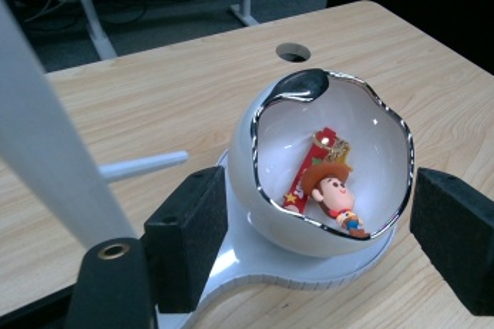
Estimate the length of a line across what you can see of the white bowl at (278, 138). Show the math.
True size: about 13.4 cm
Edges: (303, 252), (339, 73)
Size in pixels = sqrt((339 - 303)^2 + (252 - 73)^2) = 183 px
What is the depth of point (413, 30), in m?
0.525
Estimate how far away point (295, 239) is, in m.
0.189
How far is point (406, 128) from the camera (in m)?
0.231
